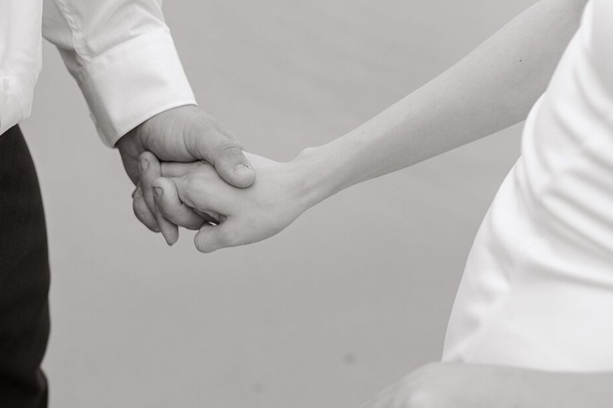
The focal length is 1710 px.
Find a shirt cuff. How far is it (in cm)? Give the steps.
Position in the image: (133, 83)
Edge pixels: (89, 112), (177, 54)
Span in pixels = sqrt((177 - 89)^2 + (112 - 54)^2) = 105 px
Physical span ≈ 10.5 cm
Distance from the camera = focal length * physical span / span in pixels = 1710 * 10.5 / 105 = 171.0 cm
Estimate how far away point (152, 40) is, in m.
1.689
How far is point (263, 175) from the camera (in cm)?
167.5
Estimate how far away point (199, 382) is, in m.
2.420
